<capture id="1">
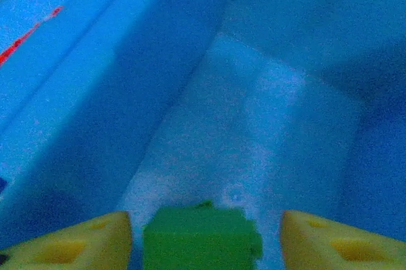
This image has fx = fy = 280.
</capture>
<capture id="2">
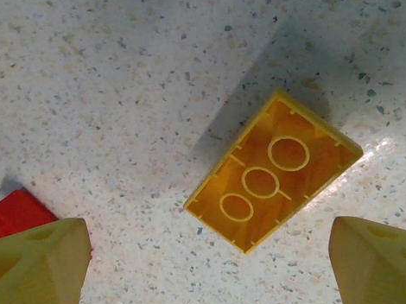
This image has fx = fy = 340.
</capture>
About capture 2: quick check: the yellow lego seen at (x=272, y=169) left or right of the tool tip Right
